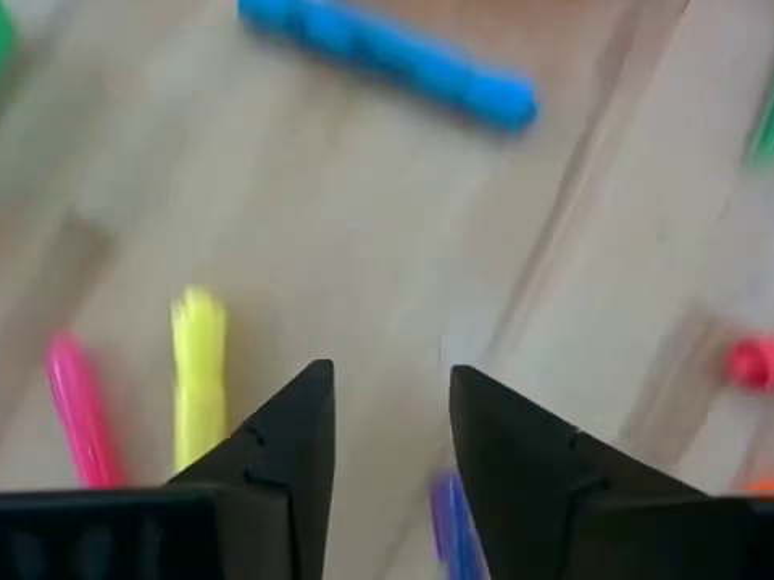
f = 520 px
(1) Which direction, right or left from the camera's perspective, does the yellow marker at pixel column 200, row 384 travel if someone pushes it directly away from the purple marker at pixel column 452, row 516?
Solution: Left
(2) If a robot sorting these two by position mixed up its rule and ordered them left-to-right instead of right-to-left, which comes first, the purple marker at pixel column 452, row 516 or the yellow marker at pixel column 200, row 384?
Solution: The yellow marker
